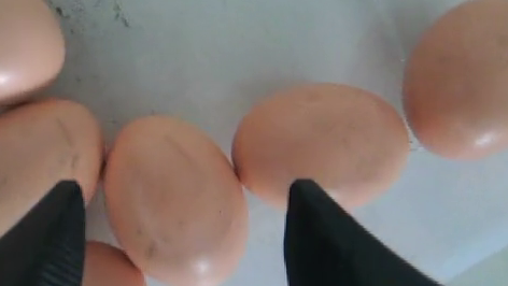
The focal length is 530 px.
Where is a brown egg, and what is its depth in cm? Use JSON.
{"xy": [172, 218], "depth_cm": 15.7}
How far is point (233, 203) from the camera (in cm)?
16.2
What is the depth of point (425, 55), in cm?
17.6
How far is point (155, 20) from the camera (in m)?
0.19
